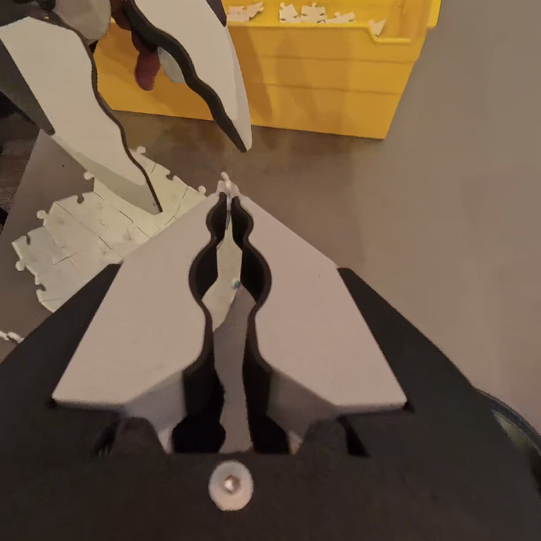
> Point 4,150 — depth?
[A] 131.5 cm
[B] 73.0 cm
A
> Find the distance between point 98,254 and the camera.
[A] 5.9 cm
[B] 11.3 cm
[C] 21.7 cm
C
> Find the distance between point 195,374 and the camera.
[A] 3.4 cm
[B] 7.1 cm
B
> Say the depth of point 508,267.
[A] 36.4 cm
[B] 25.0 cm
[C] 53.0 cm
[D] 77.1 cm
B
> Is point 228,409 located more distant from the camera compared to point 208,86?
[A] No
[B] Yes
B
